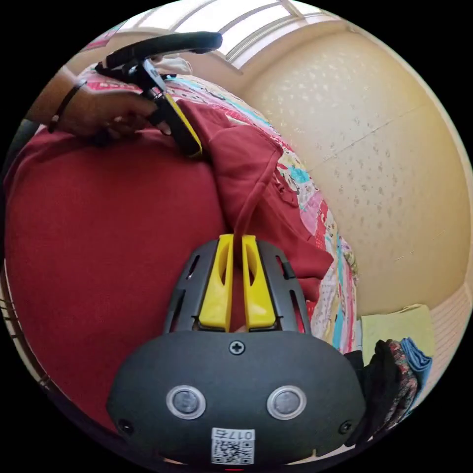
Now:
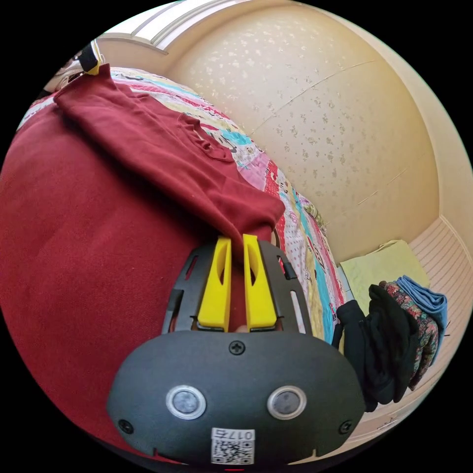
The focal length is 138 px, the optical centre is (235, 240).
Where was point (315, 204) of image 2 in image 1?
[354, 252]
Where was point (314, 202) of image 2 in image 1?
[354, 250]
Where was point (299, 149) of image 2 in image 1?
[352, 195]
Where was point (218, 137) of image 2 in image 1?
[287, 177]
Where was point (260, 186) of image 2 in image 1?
[312, 230]
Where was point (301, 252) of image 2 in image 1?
[330, 295]
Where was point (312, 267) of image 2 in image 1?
[335, 311]
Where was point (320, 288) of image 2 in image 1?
[335, 331]
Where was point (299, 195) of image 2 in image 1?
[342, 239]
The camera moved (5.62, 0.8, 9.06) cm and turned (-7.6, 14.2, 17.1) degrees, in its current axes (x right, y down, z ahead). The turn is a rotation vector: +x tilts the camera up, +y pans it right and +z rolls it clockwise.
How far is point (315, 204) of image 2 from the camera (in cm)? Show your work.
Match in image 1: (354, 252)
Lens distortion: too large to triangulate
Depth ≈ 143.9 cm
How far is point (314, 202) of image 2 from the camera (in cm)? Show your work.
Match in image 1: (354, 250)
Lens distortion: too large to triangulate
Depth ≈ 142.7 cm
